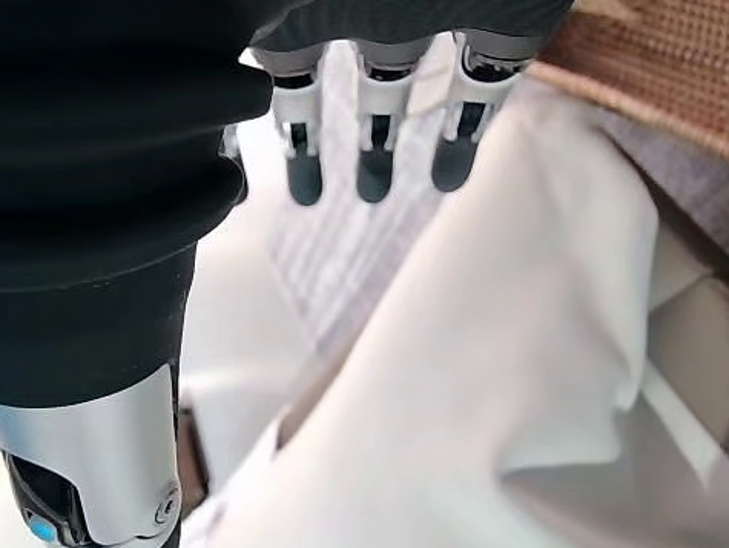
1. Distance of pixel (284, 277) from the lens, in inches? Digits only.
51.2
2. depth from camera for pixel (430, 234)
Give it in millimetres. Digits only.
465
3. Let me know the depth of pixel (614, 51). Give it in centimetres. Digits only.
48.9
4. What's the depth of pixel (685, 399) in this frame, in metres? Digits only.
0.336
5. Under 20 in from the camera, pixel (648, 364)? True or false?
true
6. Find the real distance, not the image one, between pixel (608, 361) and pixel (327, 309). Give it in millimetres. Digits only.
831
